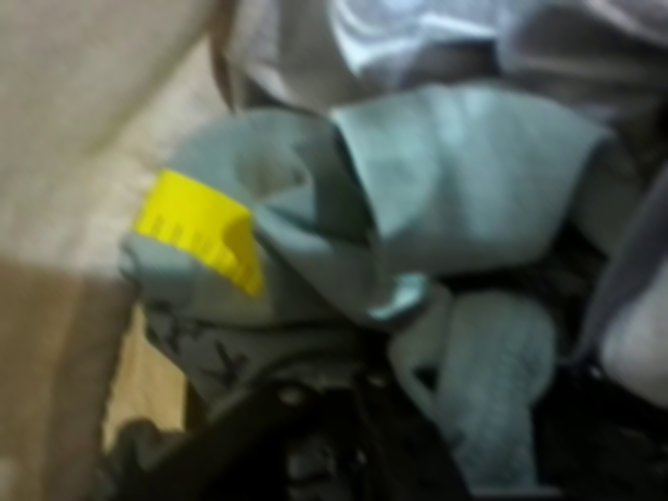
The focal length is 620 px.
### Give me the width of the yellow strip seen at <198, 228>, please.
0.7 in, roughly.

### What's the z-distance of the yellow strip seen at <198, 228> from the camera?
5.9 in.

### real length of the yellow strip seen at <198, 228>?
About 1.2 in.

